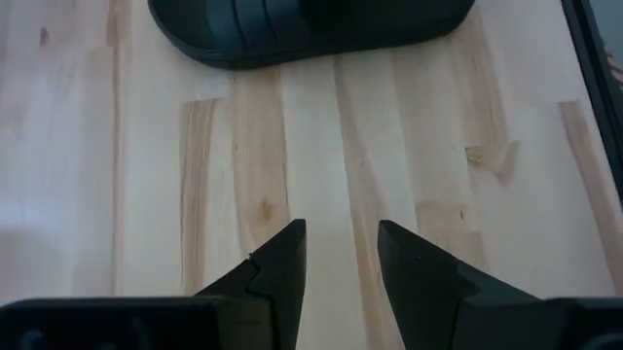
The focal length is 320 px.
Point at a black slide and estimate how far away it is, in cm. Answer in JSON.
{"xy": [238, 34], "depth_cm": 22.6}
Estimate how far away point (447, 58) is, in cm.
24.4
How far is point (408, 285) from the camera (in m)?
0.079
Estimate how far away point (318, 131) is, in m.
0.241
